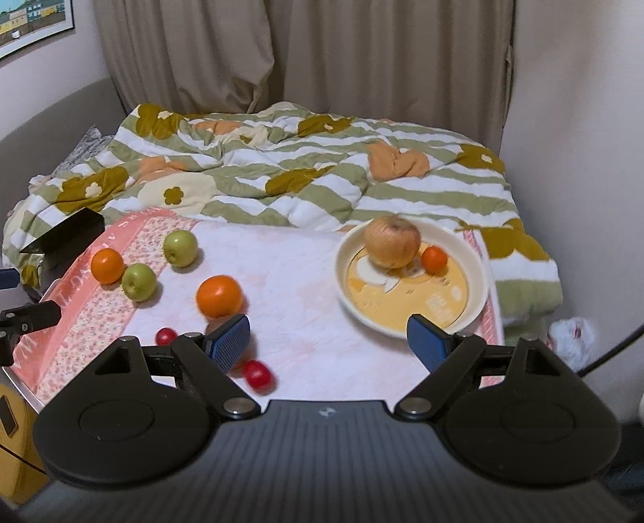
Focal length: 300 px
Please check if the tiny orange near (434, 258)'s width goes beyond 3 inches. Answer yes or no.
no
